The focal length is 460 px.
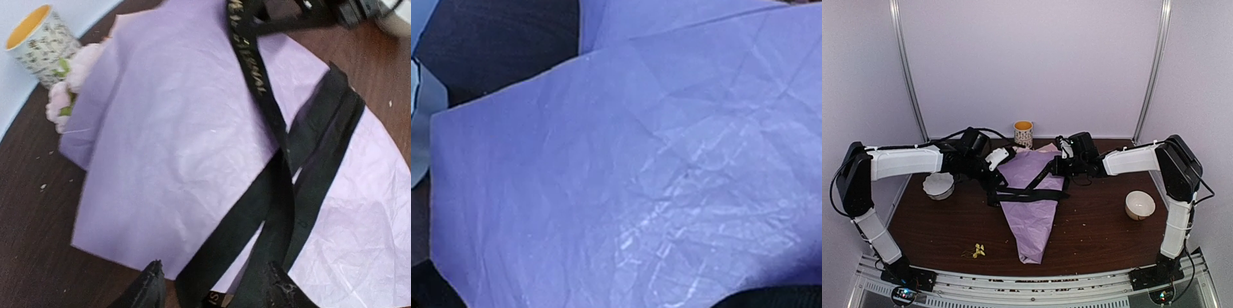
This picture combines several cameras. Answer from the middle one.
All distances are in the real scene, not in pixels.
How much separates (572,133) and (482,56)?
1.008 ft

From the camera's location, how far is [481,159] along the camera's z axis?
208mm

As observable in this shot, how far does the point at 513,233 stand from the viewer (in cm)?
18.2

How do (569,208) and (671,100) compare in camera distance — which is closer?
(671,100)

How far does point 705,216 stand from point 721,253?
0.01m

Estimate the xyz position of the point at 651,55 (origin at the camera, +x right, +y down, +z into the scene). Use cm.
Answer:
(0.9, -2.7, 12.4)

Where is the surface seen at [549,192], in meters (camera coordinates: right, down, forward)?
(-0.024, 0.014, 0.162)

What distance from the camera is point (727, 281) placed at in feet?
0.36

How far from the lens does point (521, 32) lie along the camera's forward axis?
15.20 inches

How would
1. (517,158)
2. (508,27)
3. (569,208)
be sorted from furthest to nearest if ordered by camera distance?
(508,27) → (517,158) → (569,208)

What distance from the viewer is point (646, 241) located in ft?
0.42

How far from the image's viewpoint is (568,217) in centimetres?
15.5

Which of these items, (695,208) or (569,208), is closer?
(695,208)

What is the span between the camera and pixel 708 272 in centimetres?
11.4

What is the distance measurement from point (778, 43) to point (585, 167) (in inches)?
2.90

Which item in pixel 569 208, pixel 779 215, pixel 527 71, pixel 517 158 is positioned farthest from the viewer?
pixel 527 71

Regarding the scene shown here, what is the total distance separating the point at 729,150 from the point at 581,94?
0.185 ft

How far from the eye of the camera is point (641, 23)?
12.3 cm

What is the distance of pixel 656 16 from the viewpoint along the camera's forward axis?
0.392 feet

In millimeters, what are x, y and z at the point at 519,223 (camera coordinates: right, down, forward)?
(-39, 28, 179)

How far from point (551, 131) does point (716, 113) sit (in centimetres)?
7.0

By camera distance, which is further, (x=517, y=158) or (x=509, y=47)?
(x=509, y=47)
